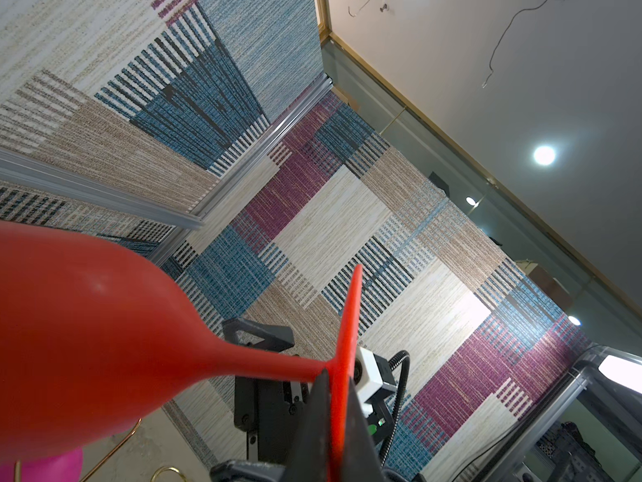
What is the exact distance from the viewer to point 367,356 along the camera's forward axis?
0.253 metres

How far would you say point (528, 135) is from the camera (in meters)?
1.750

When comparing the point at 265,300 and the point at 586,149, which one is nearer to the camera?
the point at 265,300

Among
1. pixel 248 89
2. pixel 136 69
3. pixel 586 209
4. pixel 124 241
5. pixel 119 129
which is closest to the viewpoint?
pixel 136 69

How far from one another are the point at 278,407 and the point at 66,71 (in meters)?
0.500

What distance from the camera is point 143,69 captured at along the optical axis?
1.526ft

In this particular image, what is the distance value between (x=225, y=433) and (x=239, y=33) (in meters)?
0.941

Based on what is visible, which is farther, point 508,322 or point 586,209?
point 586,209

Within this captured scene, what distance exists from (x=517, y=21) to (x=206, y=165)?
5.440ft

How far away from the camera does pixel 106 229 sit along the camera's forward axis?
68.4cm

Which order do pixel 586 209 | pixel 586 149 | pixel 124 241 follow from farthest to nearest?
pixel 586 209, pixel 586 149, pixel 124 241

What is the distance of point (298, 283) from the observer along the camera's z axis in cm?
82.1

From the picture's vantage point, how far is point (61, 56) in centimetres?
38.4

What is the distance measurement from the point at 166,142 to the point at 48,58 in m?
0.235

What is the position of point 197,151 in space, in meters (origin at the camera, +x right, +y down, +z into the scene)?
(-0.301, -0.207, 0.695)

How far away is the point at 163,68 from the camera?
48.5cm

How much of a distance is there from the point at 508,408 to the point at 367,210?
24.63 inches

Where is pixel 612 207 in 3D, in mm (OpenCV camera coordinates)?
(1857, -199, 1642)

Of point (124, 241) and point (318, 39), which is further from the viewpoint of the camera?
point (124, 241)

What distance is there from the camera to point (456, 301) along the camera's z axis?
0.743 meters

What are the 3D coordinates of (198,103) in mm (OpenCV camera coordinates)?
(-254, -269, 590)

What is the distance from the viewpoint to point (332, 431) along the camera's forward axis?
0.076m

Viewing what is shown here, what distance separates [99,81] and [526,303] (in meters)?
1.014
